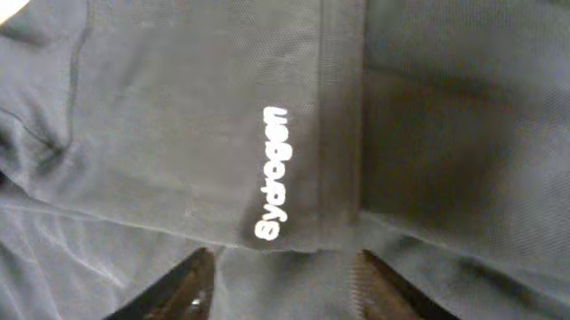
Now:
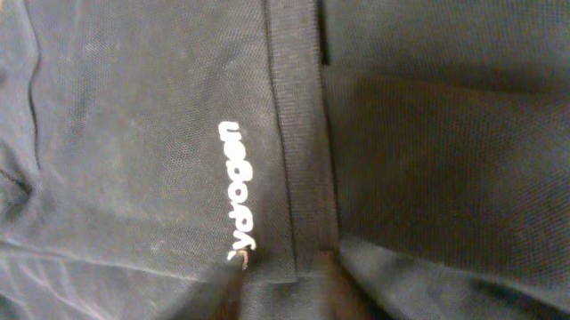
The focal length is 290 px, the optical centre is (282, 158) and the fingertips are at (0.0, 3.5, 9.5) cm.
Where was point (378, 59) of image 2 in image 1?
[411, 69]
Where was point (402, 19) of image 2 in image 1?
[433, 36]
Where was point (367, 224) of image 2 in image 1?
[384, 206]
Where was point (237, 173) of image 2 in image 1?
[275, 153]
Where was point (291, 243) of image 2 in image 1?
[318, 218]
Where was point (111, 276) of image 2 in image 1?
[131, 238]
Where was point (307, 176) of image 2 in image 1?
[339, 162]
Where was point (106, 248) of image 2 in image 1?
[136, 211]
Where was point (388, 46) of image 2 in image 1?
[421, 60]
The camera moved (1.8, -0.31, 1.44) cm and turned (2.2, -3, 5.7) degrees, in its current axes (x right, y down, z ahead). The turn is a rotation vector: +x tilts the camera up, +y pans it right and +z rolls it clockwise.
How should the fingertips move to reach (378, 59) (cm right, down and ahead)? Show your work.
In image 1: (411, 69)
Lens distortion: small
Without the rotation = (411, 69) rotated by (-2.2, 3, -5.7) degrees = (419, 66)
Disparity in x = 419 − 378 = 41 px
Pixels from centre = 419 − 282 = 137 px
Depth = (focal length × move right − pixels from centre × move ahead) / disparity = (290 × 1.8 − 137 × 1.44) / 41 = (522 − 197.28) / 41 = 324.72 / 41 = 7.9 cm
Right of the camera = (x − centre x) × depth / focal length = (378 − 282) × 7.9 / 290 = 2.6 cm
Down from the camera = (y − centre y) × depth / focal length = (59 − 158) × 7.9 / 290 = -2.7 cm
Offset = (right, down, depth) − fingertips = (2.6, -2.7, 7.9) − (0.0, 3.5, 9.5) = (2.6, -6.2, -1.6) cm
Is that point where the fingertips would close? no
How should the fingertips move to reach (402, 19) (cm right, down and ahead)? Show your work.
In image 1: (433, 36)
Lens distortion: small
Without the rotation = (433, 36) rotated by (-2.2, 3, -5.7) degrees = (437, 30)
Disparity in x = 437 − 402 = 35 px
Pixels from centre = 437 − 282 = 155 px
Depth = (focal length × move right − pixels from centre × move ahead) / disparity = (290 × 1.8 − 155 × 1.44) / 35 = (522 − 223.2) / 35 = 298.8 / 35 = 8.5 cm
Right of the camera = (x − centre x) × depth / focal length = (402 − 282) × 8.5 / 290 = 3.5 cm
Down from the camera = (y − centre y) × depth / focal length = (19 − 158) × 8.5 / 290 = -4.1 cm
Offset = (right, down, depth) − fingertips = (3.5, -4.1, 8.5) − (0.0, 3.5, 9.5) = (3.5, -7.6, -1.0) cm
Is that point where the fingertips would close? no
